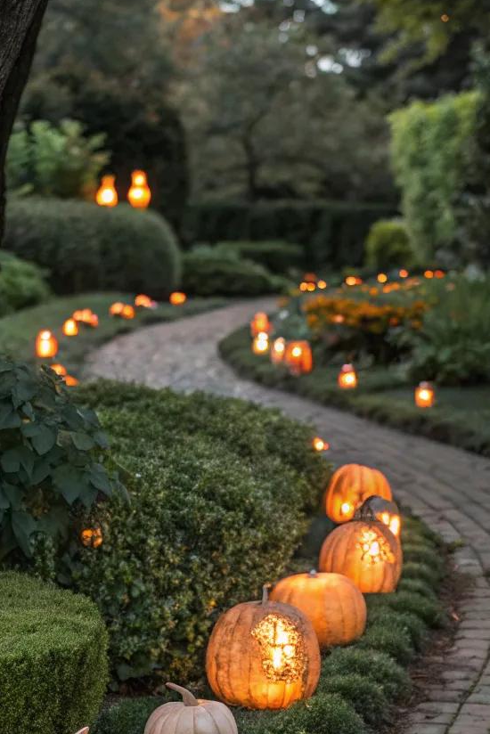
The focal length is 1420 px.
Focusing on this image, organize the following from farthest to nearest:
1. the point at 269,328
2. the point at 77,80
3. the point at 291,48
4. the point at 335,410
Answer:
the point at 291,48 > the point at 77,80 > the point at 269,328 > the point at 335,410

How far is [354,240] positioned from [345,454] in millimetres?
24413

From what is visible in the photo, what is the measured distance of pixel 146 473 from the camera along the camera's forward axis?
7054mm

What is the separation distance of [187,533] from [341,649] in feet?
3.04

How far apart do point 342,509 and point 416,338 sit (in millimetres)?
6609

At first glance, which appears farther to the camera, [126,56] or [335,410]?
[126,56]

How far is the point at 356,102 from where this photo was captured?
1473 inches

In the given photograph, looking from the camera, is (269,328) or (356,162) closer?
(269,328)

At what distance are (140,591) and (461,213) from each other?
48.6ft

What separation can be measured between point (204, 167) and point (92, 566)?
30483 millimetres

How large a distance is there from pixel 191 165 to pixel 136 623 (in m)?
26.8

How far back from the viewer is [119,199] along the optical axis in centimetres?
2803

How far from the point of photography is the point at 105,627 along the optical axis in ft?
18.6

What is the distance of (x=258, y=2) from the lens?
3426 cm

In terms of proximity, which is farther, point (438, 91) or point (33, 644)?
point (438, 91)

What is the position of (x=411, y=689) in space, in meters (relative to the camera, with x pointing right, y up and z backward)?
(0.77, -1.50, -6.55)

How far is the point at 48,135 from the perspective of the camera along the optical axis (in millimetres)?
24920

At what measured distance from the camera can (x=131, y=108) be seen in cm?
2892

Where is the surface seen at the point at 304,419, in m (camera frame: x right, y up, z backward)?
(0.56, -0.50, -13.49)

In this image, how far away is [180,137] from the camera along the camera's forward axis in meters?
30.3

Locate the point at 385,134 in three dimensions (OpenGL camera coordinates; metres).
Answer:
(3.73, 6.17, -38.70)

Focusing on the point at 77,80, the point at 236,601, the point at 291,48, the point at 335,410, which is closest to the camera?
the point at 236,601

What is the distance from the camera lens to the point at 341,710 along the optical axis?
19.0 feet
